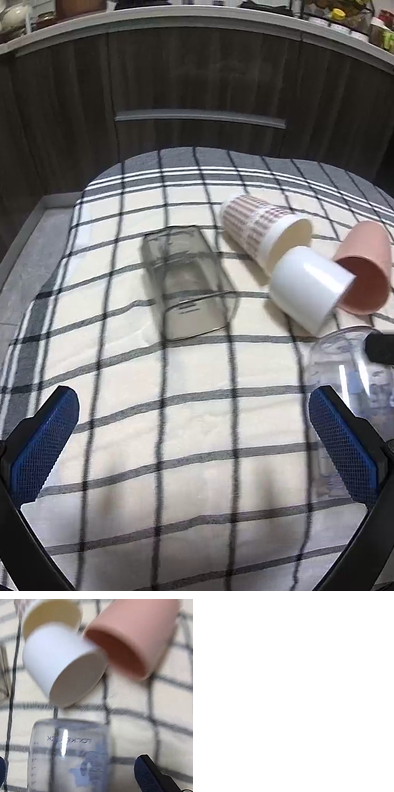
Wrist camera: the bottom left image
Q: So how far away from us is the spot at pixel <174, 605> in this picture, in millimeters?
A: It's about 159 mm away.
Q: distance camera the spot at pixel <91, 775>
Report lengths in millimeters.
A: 125 mm from the camera.
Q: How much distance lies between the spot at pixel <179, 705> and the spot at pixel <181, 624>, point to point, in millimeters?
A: They're about 106 mm apart.
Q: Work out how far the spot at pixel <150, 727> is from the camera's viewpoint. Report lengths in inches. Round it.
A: Its depth is about 7 in.
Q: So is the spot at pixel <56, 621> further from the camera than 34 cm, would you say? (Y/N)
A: N
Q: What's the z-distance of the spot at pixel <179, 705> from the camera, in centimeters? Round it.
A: It's about 18 cm away.
